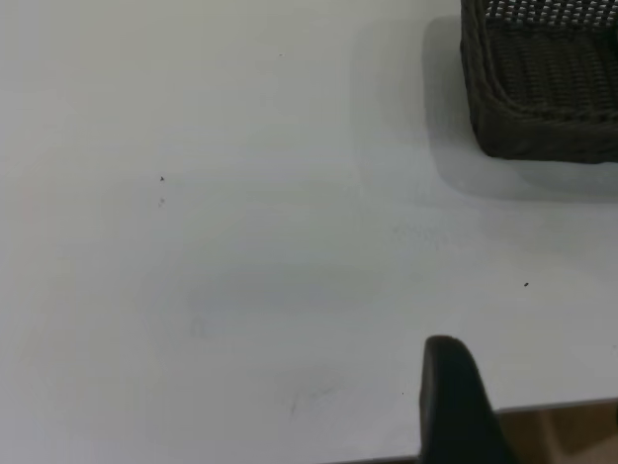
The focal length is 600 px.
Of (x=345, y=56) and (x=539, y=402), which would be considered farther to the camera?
(x=345, y=56)

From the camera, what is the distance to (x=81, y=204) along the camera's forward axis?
0.481 metres

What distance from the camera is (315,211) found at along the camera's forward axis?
0.484 meters

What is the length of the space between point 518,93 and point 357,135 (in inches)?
5.71

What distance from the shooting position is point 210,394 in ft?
1.359

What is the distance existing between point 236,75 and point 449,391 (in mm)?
482

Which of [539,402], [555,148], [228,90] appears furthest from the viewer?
[228,90]

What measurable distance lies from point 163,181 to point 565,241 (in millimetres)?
323

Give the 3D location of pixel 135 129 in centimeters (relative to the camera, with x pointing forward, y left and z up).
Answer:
(51.6, 14.6, 8.7)

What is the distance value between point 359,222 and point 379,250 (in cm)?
2.9

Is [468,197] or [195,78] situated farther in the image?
[195,78]

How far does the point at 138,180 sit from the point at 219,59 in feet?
0.465

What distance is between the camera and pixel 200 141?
0.512 metres

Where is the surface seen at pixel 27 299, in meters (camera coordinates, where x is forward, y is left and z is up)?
(0.443, 0.203, -0.049)

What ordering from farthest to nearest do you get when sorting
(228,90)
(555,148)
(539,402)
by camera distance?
1. (228,90)
2. (555,148)
3. (539,402)

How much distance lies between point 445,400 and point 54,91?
51.7 centimetres

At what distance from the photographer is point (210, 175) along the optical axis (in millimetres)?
497

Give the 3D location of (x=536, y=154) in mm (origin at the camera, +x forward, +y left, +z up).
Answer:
(490, -183, 62)

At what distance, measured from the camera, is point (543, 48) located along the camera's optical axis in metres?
0.555

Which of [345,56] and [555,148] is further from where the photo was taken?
[345,56]

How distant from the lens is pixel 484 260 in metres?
0.468

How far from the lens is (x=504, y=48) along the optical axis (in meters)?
0.552

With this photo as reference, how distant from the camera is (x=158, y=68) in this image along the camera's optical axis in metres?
0.547
